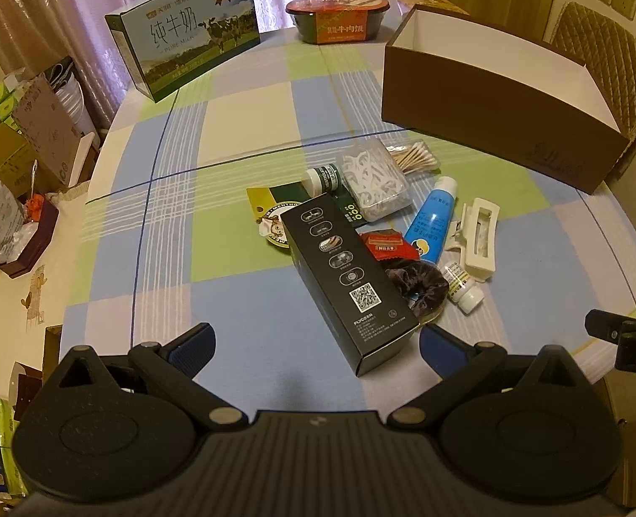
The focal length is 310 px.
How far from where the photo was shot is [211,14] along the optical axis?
45.5cm

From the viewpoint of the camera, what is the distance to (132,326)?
0.958 feet

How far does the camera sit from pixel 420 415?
0.06 m

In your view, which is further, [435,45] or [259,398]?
[435,45]

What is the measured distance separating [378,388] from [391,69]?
34.3 cm

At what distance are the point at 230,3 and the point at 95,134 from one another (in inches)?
42.69

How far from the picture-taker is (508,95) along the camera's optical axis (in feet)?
0.96

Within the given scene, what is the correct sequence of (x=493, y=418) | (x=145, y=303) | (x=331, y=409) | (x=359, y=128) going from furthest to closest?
(x=359, y=128), (x=145, y=303), (x=331, y=409), (x=493, y=418)

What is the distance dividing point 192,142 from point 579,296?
0.56m

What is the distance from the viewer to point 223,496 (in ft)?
0.13

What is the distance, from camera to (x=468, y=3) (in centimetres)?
66.6

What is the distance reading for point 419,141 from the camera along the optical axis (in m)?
0.35

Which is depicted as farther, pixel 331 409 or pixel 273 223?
pixel 273 223

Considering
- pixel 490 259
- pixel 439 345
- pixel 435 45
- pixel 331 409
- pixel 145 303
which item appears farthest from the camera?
pixel 435 45

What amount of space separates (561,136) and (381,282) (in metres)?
0.34

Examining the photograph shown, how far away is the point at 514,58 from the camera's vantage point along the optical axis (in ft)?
1.36

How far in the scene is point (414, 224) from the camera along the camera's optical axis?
0.30 m

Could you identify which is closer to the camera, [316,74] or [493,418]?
[493,418]

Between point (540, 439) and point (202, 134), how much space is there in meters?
0.50

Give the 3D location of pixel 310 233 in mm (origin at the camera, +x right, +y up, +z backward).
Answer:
(-6, 18, -231)

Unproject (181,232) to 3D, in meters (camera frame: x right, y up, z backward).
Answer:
(-0.162, 0.031, -0.346)

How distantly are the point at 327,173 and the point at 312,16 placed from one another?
0.40 meters

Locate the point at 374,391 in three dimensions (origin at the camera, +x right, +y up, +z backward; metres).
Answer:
(0.048, -0.113, -0.247)
